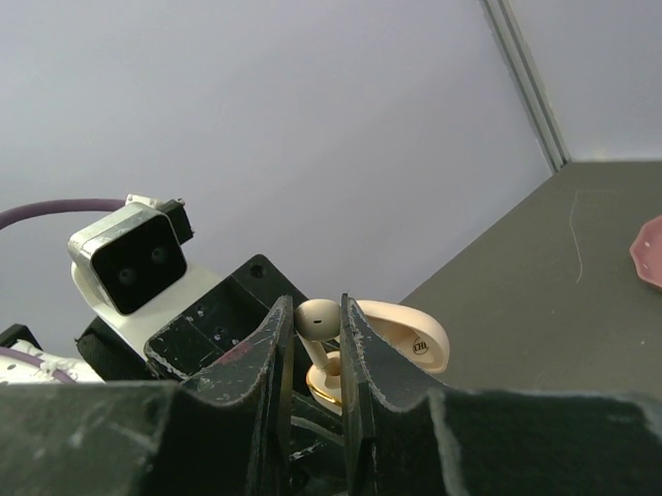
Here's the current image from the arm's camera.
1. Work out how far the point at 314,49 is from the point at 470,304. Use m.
0.460
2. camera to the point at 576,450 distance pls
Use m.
0.031
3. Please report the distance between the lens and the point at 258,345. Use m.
0.097
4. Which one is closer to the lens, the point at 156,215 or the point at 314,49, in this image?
point at 156,215
